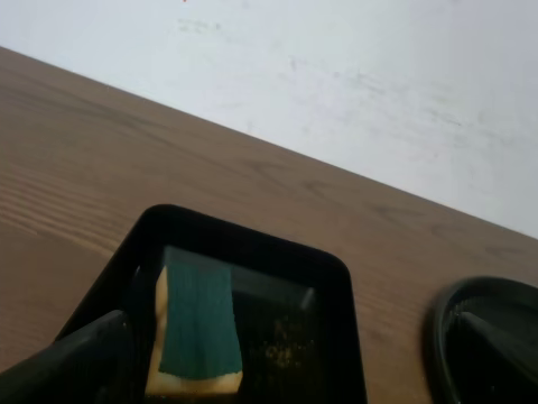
Prompt: Is the sponge seen at 196,365 on the gripper's line, within 5.1 cm?
Response: no

Prompt: After going 10 cm forward, am I still short of the sponge seen at 196,365?
Response: no

